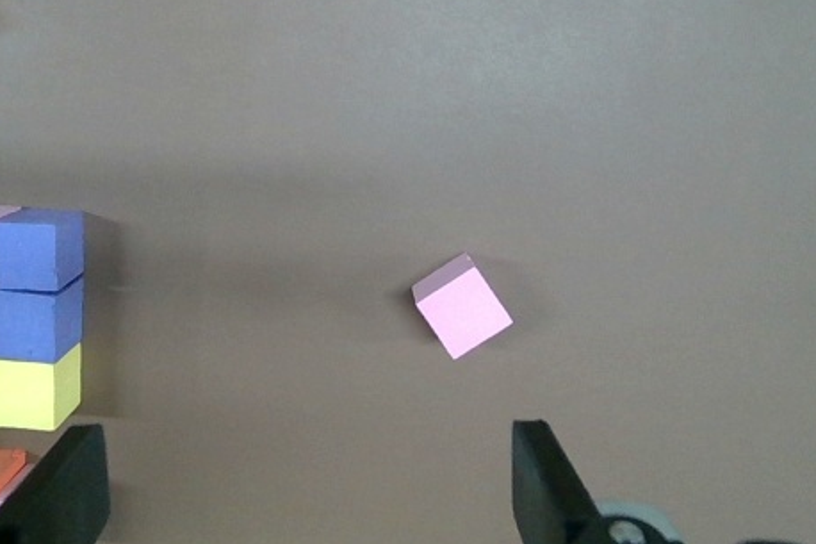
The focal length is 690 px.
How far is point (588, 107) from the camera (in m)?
0.617
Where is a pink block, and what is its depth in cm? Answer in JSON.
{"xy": [456, 302], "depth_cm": 57.8}
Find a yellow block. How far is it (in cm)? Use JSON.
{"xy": [34, 395], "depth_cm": 59.9}
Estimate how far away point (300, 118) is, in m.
0.625
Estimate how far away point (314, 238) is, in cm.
63.8
